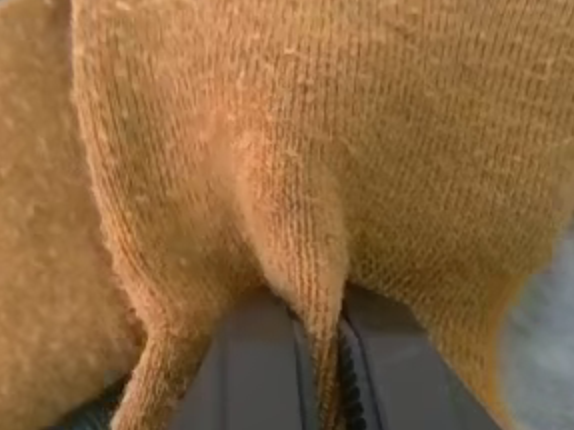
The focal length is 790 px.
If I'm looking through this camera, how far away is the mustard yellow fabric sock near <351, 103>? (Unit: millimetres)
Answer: 97
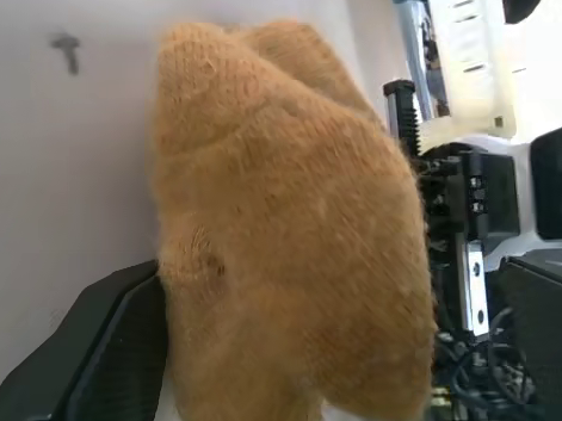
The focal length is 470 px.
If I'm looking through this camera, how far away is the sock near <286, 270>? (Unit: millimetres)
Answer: 74
